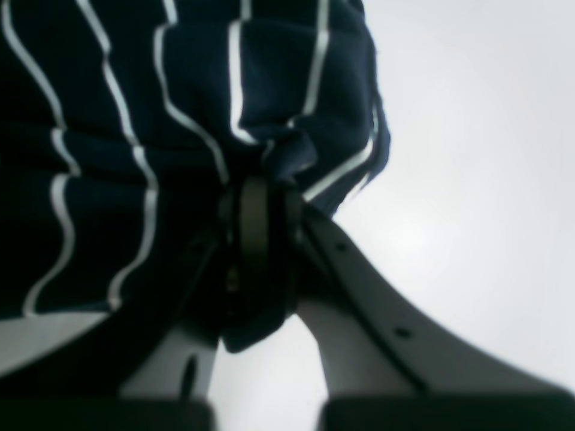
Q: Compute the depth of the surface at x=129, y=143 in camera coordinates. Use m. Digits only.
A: 0.136
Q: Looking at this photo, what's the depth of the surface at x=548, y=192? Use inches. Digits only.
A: 8.7
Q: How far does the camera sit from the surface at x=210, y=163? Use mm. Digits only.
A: 136
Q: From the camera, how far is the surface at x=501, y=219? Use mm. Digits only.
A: 219
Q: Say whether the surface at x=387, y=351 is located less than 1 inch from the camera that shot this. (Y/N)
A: N.
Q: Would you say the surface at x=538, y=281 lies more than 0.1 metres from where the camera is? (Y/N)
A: Y.
